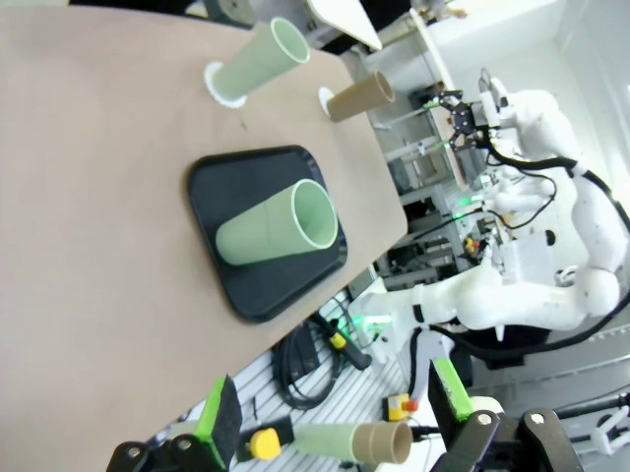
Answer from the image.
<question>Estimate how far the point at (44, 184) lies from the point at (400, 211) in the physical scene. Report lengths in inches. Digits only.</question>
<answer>36</answer>
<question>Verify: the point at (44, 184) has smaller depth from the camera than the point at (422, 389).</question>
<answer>Yep.</answer>
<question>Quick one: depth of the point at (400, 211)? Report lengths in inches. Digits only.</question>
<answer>42</answer>
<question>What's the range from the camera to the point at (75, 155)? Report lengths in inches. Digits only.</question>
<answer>14</answer>
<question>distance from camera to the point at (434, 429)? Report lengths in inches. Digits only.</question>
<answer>24</answer>
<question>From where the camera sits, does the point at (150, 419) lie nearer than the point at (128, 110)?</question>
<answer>Yep.</answer>
